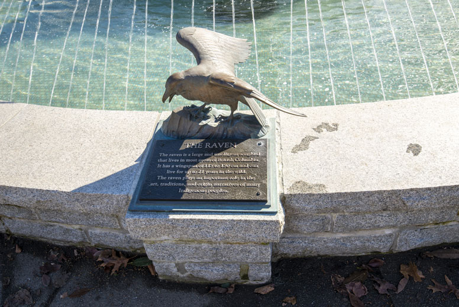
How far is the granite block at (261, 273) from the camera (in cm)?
252.6
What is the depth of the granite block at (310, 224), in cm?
245.1
